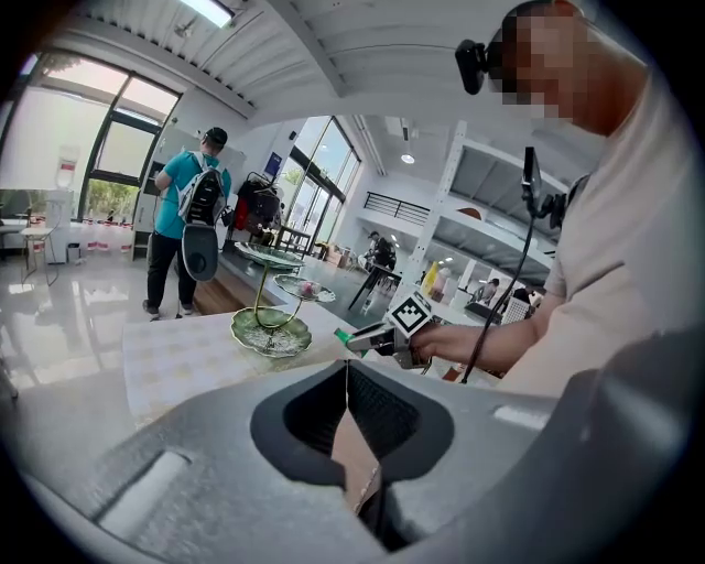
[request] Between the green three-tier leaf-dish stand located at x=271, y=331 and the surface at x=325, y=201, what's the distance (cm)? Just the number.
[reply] 574
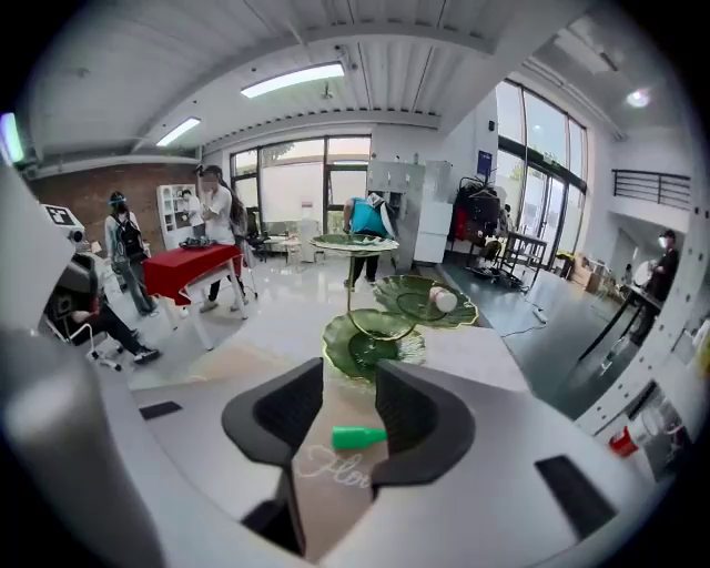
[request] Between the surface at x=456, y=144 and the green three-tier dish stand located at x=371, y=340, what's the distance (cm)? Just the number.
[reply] 368
